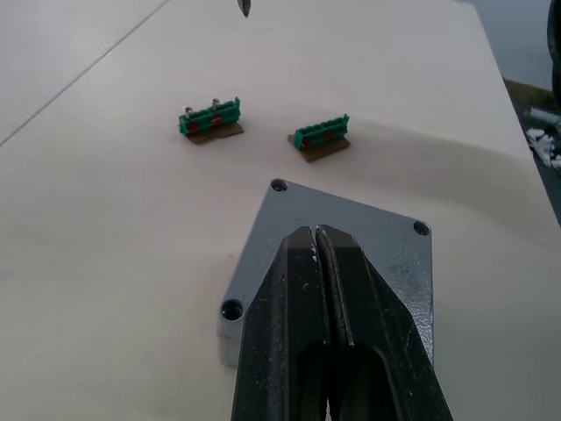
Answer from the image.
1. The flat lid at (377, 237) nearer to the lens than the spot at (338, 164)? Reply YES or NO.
YES
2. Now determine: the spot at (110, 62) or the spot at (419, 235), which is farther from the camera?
The spot at (110, 62) is more distant.
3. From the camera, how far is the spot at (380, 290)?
The camera is 67 millimetres from the spot at (380, 290).
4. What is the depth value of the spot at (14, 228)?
The depth is 176 millimetres.
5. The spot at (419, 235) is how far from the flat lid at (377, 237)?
Somewhere around 21 millimetres.
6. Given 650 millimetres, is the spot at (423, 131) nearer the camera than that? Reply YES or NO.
YES
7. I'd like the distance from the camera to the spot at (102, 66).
Estimated at 278 millimetres.
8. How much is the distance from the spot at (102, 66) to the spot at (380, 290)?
Roughly 298 millimetres.
